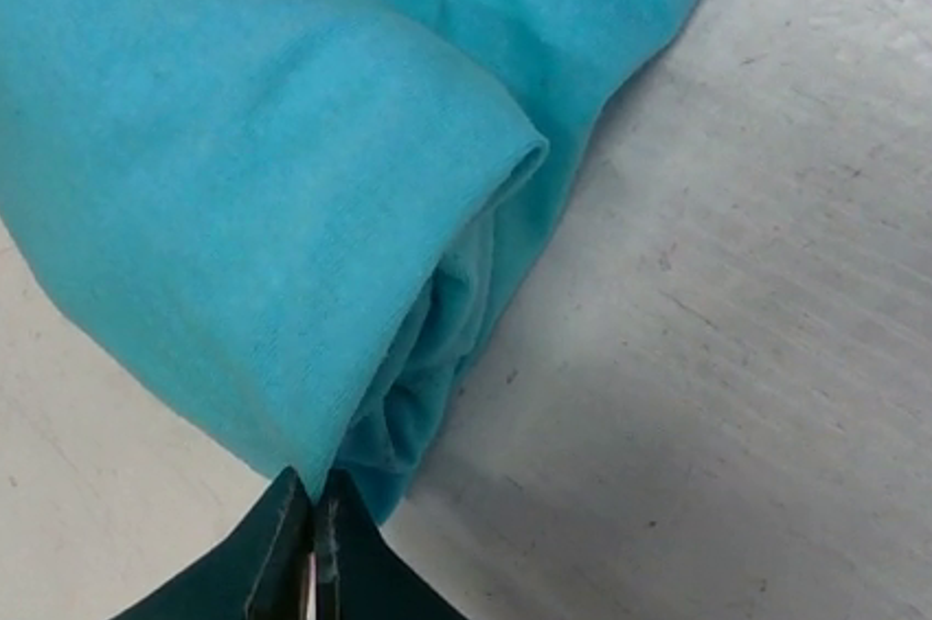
Operator: How much does the wrist need to advance for the fingertips to be even with the turquoise cloth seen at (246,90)?
Robot: 0.038m.
Operator: Find the left/right offset of the turquoise cloth relative to the tips of the gripper.
Robot: 0.010m left.
